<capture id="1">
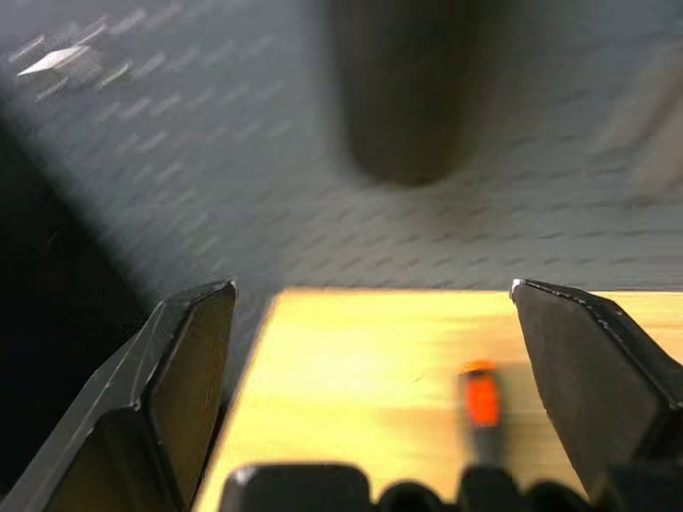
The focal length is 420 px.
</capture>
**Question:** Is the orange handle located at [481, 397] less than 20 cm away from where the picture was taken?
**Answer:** no

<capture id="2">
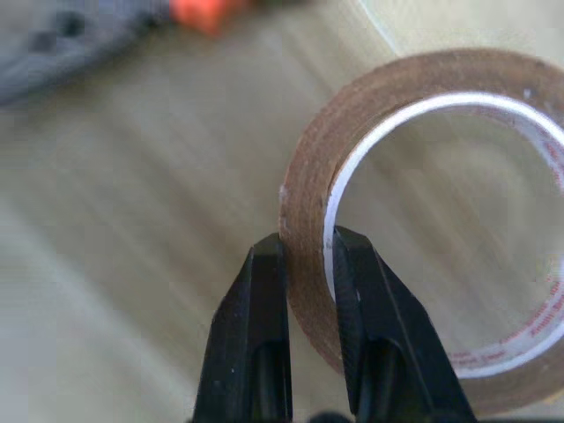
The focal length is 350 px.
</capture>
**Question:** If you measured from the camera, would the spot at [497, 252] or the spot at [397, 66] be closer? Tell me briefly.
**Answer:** The spot at [397, 66], by the look of it.

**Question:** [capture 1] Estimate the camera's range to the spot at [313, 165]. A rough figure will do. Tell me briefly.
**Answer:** 29 cm from the camera.

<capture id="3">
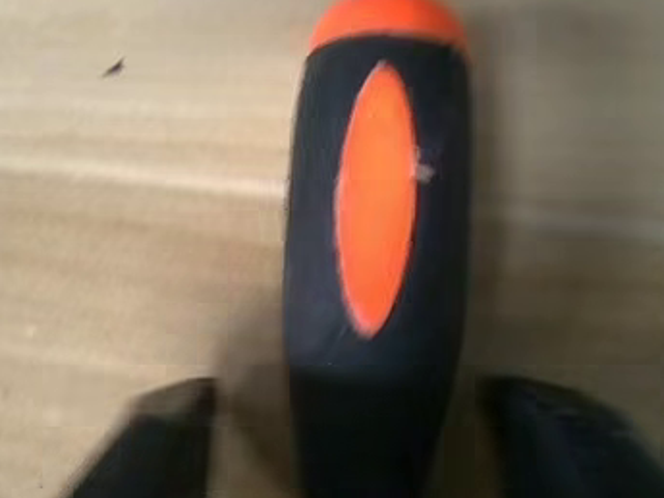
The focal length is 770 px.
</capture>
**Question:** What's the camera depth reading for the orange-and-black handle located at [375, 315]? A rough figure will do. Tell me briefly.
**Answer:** It's about 10 cm away.

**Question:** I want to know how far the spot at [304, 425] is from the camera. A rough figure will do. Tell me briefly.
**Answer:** 10 cm, roughly.

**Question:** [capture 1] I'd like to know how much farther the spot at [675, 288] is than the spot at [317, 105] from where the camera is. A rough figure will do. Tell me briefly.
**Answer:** The gap is 4 cm.

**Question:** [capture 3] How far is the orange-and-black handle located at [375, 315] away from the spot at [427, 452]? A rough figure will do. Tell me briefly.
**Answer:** It's about 2 cm.

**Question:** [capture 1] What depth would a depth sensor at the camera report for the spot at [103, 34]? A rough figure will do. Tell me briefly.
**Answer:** About 25 cm.

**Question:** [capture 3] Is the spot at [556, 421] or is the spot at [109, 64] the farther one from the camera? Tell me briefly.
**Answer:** The farther one is the spot at [109, 64].

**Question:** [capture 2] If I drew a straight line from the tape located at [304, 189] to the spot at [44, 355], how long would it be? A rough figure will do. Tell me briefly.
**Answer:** It's about 10 cm.

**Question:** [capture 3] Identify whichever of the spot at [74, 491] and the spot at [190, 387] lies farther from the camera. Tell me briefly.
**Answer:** That's the spot at [190, 387].

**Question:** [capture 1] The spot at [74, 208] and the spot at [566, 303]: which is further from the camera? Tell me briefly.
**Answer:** I'd go with the spot at [74, 208].

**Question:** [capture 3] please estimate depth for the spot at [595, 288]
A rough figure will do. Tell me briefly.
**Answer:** 12 cm, roughly.

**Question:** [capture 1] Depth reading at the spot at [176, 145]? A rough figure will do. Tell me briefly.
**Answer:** Its depth is about 30 cm.

